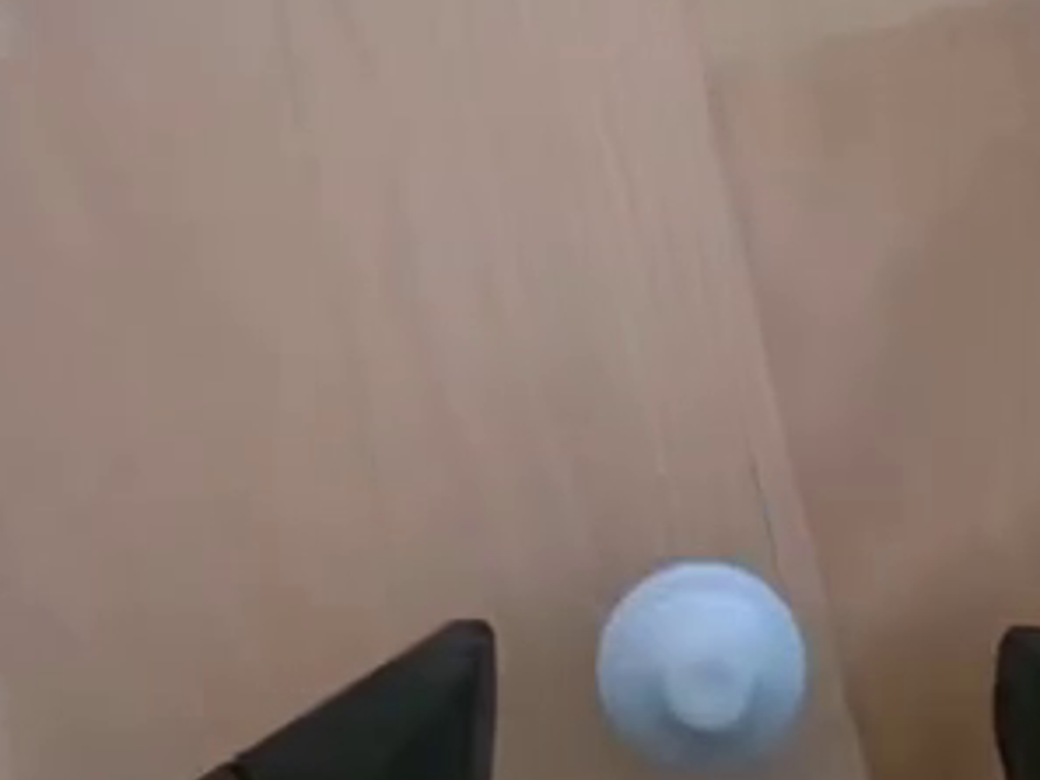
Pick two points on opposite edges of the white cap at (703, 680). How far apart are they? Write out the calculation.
Physical size ~ 1.7 cm
Edge pixels: (703, 561), (703, 767)
Apparent size = 767 - 561 = 206 px
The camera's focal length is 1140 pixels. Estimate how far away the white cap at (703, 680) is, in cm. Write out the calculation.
Depth = focal length * physical size / apparent size = 1140 * 1.7 / 206 = 9.4 cm
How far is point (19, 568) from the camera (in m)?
0.126
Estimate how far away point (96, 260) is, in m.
0.129
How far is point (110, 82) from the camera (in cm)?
13.1
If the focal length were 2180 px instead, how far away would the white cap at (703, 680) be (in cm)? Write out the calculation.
Depth = focal length * physical size / apparent size = 2180 * 1.7 / 206 = 18.0 cm
